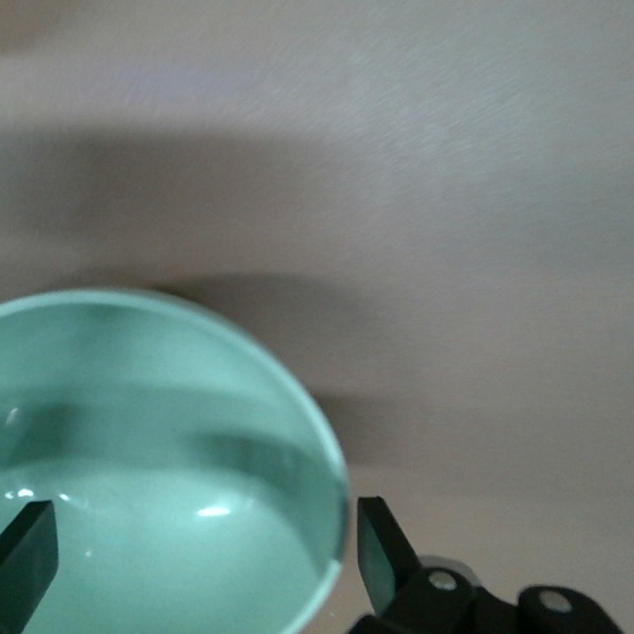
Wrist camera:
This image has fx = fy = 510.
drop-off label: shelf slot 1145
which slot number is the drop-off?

The drop-off is slot 1145.

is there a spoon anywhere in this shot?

No, there's no spoon in view.

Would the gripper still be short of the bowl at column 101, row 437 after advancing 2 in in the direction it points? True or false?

false

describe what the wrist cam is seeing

A shiny mint-green bowl sits on a plain greyish-beige surface, with black gripper fingers reaching in at the bottom of the frame.

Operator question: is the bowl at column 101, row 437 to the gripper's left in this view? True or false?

true

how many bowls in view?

There is one bowl.

